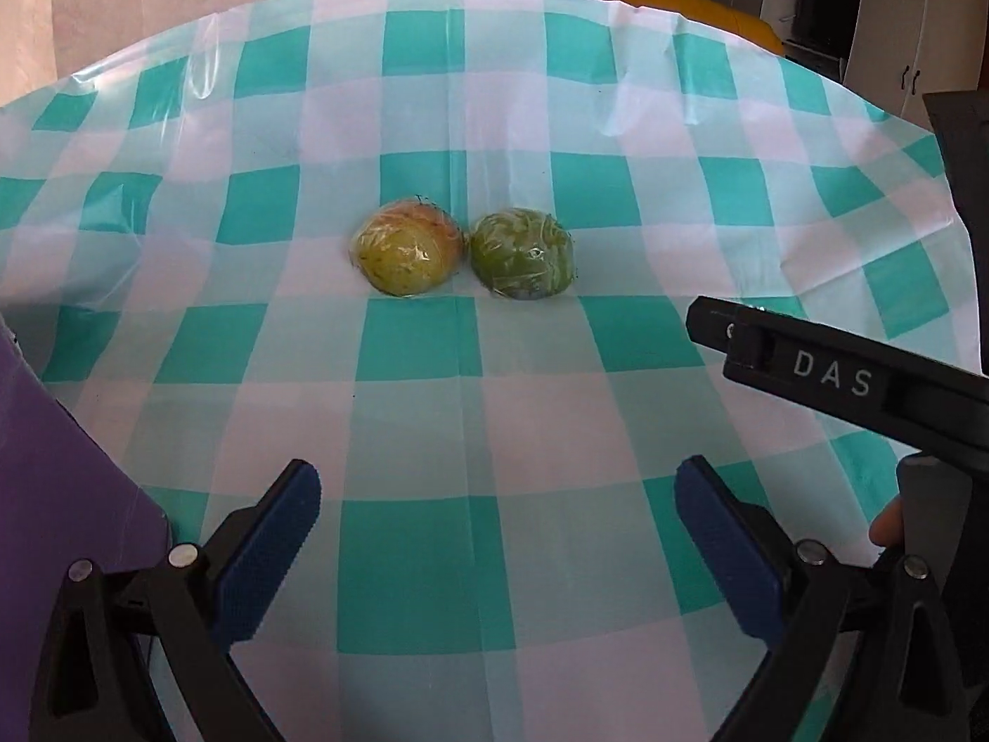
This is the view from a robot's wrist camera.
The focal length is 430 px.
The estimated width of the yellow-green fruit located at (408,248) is six centimetres.
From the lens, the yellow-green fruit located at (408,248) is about twenty-two centimetres away.
